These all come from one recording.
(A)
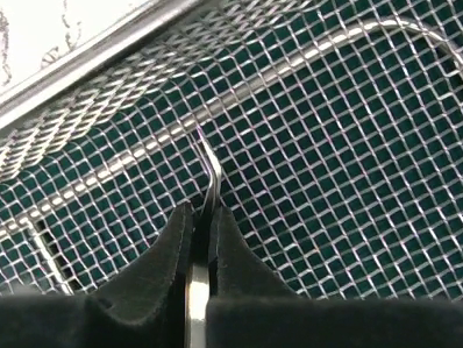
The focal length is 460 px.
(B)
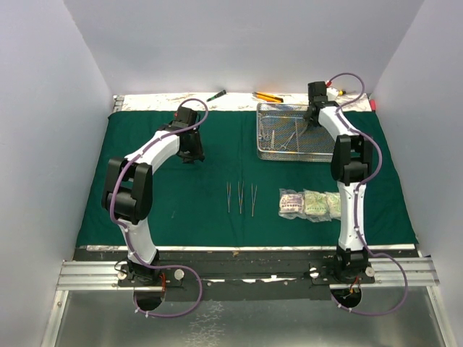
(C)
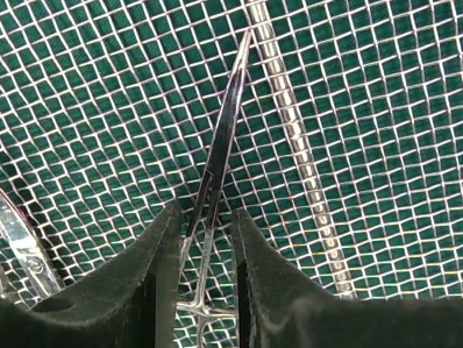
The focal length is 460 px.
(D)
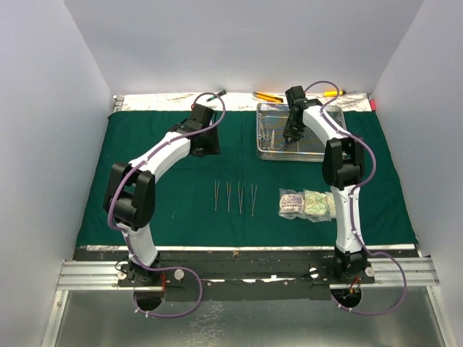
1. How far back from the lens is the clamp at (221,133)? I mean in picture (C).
approx. 13.7 cm
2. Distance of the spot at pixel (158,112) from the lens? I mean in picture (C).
approx. 13.6 cm
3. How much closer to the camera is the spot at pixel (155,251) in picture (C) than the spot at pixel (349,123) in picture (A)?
4.4 cm
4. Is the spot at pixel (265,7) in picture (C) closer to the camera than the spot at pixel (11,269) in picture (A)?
yes
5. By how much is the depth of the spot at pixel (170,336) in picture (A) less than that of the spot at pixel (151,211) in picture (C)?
7.1 cm
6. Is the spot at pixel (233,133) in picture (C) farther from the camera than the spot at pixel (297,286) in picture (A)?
no
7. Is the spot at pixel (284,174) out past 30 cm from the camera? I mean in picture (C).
no
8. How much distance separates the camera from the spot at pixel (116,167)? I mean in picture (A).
approx. 15.7 cm
